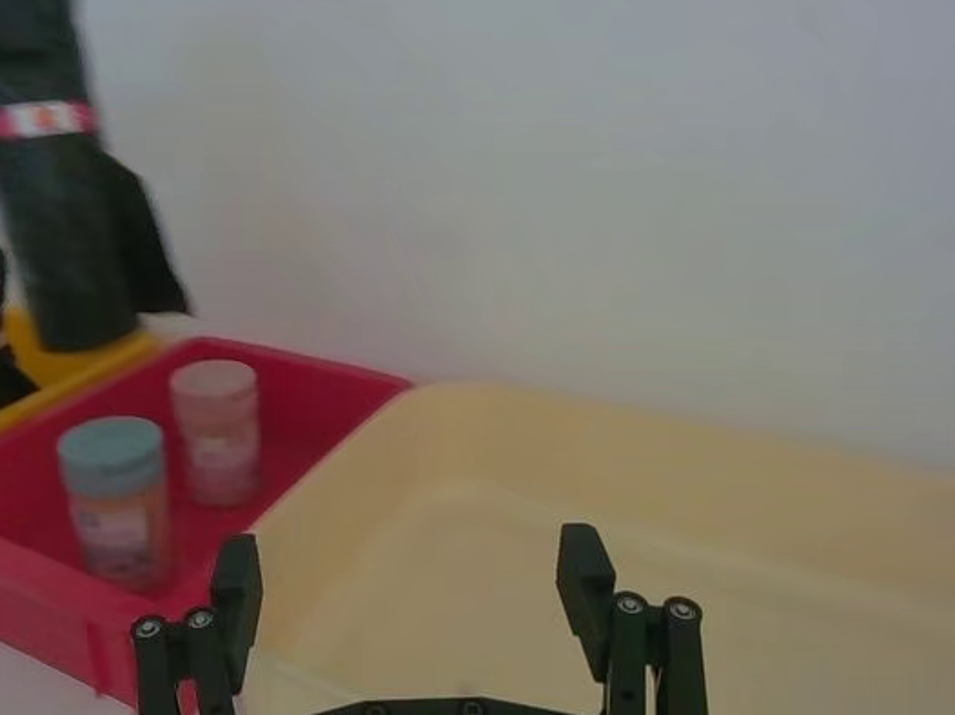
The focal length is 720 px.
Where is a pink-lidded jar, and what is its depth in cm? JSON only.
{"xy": [215, 392], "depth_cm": 41.0}
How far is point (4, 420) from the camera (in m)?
0.40
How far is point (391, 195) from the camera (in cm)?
43.9
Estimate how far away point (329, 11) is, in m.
0.41
